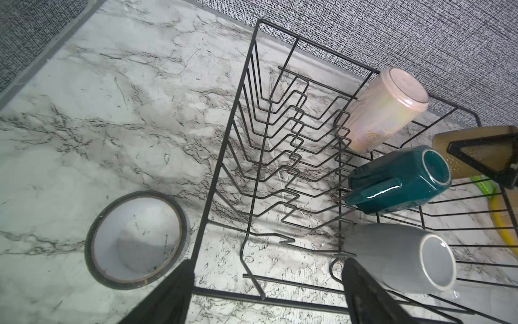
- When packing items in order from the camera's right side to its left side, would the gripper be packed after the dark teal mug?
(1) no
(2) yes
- 2
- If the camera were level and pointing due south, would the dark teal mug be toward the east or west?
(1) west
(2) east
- 1
